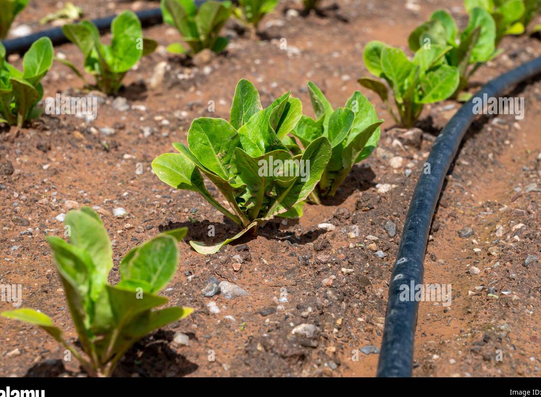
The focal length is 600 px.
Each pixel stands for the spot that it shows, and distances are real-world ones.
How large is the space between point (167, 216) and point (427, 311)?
132cm

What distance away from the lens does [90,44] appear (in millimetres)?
3818

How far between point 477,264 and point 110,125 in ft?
7.92

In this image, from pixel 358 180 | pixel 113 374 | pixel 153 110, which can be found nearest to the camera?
pixel 113 374

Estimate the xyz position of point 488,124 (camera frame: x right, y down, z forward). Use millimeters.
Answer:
(1455, -496, 3961)

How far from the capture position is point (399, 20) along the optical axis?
5.89 m

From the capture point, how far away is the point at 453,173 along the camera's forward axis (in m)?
3.45

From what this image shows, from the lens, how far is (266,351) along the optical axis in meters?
2.17

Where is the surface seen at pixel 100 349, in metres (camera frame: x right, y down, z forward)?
(-0.54, 0.48, 1.93)

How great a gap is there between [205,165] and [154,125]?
150 centimetres

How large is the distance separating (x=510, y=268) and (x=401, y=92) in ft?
4.52

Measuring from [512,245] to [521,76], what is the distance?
2.02 meters

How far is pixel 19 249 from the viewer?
108 inches

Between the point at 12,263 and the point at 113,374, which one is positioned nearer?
the point at 113,374

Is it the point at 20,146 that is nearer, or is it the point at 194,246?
the point at 194,246

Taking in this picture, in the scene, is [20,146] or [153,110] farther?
[153,110]

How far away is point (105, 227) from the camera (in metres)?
2.88

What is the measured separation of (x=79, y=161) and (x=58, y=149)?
0.17 m

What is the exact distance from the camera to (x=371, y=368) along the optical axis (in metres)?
2.22

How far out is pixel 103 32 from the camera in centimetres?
518

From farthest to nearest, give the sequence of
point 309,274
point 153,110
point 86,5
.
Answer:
point 86,5 > point 153,110 > point 309,274

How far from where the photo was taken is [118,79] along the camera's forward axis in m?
4.10

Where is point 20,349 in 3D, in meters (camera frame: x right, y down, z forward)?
(-0.89, 0.54, 2.16)
